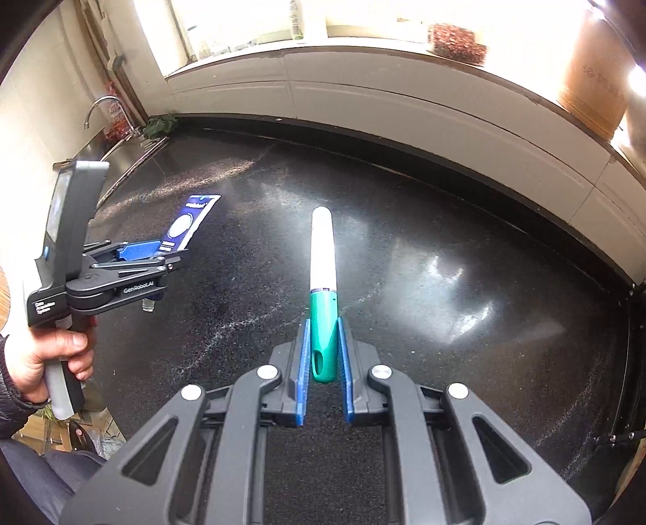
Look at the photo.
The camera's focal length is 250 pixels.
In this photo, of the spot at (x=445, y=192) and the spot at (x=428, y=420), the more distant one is the spot at (x=445, y=192).
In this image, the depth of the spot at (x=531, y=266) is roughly 8.9 inches.
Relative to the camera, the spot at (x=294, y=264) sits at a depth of 10.5 inches.
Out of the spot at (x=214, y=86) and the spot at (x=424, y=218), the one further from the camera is the spot at (x=214, y=86).
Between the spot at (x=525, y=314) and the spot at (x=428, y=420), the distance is 9.2 inches.
